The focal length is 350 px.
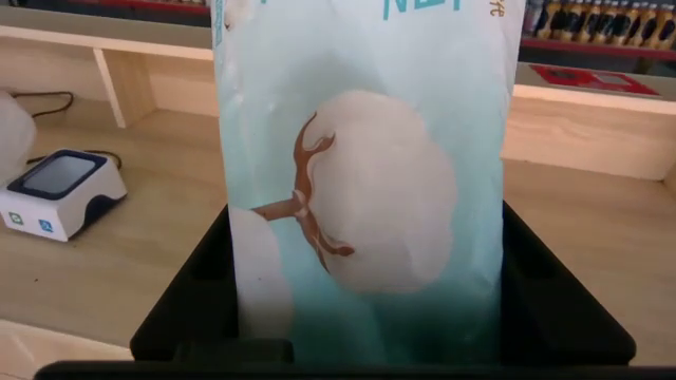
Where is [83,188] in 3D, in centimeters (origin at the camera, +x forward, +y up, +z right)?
(41.2, 0.4, -30.2)

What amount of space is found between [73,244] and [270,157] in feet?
1.454

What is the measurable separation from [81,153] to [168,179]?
11.0 centimetres

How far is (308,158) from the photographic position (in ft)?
0.260

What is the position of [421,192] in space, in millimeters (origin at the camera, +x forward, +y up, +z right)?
(79, 0, 20)

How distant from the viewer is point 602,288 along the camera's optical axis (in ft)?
1.322

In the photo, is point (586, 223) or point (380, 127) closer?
point (380, 127)

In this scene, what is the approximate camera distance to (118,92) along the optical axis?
0.612m

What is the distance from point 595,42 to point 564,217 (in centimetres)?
165.7

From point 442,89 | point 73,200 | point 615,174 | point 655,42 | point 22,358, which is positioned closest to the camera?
point 442,89

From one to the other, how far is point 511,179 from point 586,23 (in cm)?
159.1

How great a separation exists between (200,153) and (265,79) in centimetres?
53.5

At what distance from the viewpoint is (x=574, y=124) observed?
536mm

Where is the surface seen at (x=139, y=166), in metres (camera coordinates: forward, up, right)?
(0.535, 0.040, -0.304)

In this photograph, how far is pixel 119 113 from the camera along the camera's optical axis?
24.66 inches

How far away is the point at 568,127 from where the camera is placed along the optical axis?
21.29 inches

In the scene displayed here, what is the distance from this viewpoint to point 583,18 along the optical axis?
1593mm

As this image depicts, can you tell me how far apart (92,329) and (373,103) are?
374mm

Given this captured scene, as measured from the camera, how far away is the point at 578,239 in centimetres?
46.4

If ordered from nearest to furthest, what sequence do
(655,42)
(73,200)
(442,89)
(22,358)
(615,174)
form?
(442,89), (22,358), (73,200), (615,174), (655,42)

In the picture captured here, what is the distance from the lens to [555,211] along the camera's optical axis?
1.651 feet

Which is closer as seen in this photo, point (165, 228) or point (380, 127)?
point (380, 127)
